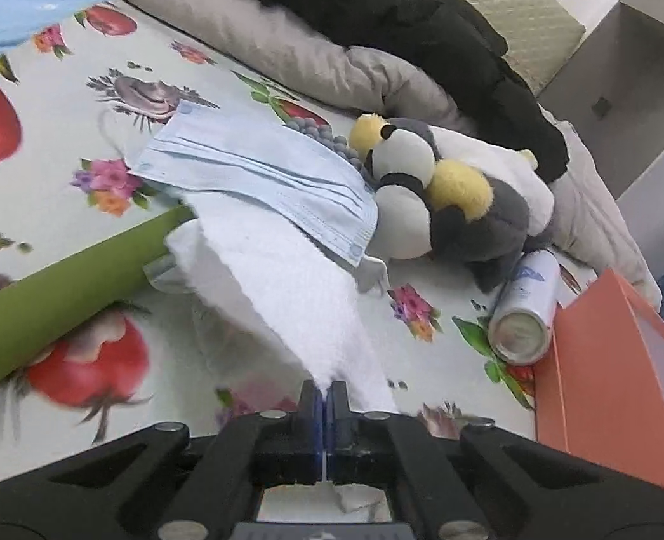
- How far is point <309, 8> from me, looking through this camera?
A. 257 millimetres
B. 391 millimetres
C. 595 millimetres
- C
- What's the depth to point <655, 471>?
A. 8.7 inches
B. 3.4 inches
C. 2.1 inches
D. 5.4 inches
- A
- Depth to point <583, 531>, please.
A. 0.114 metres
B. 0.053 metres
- B
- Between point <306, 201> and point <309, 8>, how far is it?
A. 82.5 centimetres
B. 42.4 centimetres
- B
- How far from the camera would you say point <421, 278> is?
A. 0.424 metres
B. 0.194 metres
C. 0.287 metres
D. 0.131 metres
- A
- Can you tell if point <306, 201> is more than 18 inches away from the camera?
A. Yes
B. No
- B
